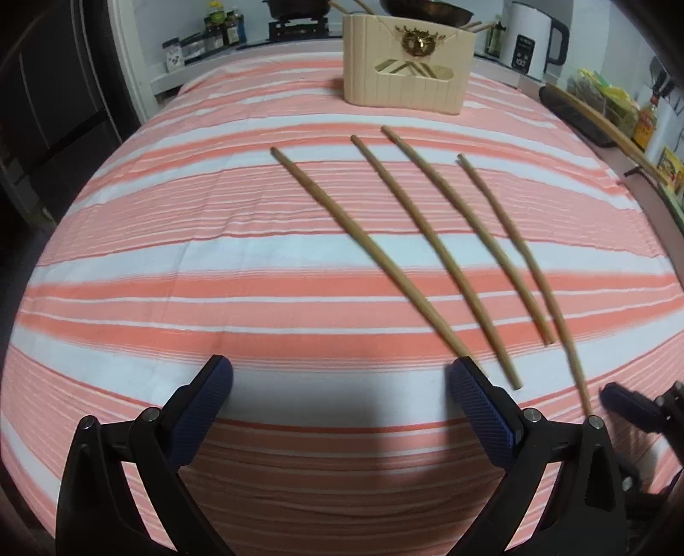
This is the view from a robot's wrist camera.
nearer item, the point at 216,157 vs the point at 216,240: point at 216,240
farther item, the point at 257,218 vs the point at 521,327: point at 257,218
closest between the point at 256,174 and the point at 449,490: point at 449,490
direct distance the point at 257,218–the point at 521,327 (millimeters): 174
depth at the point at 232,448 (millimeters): 92
